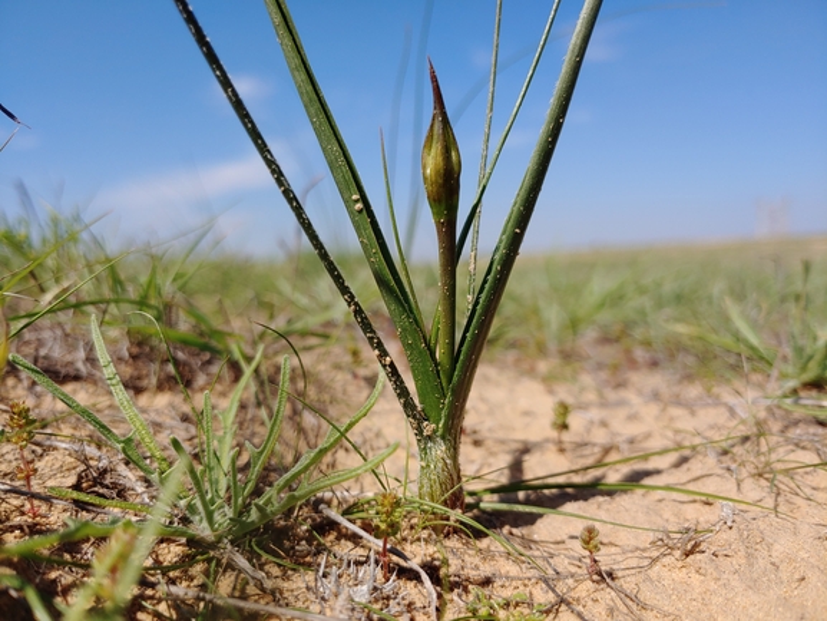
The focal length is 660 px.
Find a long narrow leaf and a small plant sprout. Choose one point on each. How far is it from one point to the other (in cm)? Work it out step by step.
Long narrow leaf: at (126, 400), depth: about 17.2 cm
Small plant sprout: at (387, 524), depth: about 16.1 cm
Difference in the image plane: about 7.4 cm
Depth difference = 17.2 - 16.1 = 1.1 cm
Total distance = sqrt(difference in the image plane^2 + depth difference^2) = sqrt(7.4^2 + 1.1^2) = 7.5 cm
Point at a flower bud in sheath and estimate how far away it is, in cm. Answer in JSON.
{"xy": [442, 161], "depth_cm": 15.1}
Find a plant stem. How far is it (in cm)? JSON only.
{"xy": [447, 297], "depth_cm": 16.9}
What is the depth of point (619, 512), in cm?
20.6
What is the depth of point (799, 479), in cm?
22.0
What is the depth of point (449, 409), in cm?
17.4
